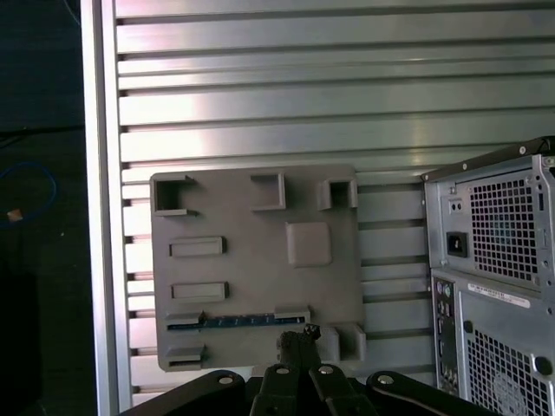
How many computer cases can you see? I can see one computer case, at the right edge of the view.
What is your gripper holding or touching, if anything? Nothing that I can clearly see.
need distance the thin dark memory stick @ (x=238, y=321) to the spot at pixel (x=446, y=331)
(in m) 0.205 m
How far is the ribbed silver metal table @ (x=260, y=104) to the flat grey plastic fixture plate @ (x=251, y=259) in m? 0.167 m
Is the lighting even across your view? No, the metal table has bright reflections while the area to its left is very dark.
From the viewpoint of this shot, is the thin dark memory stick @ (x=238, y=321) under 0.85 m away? Yes
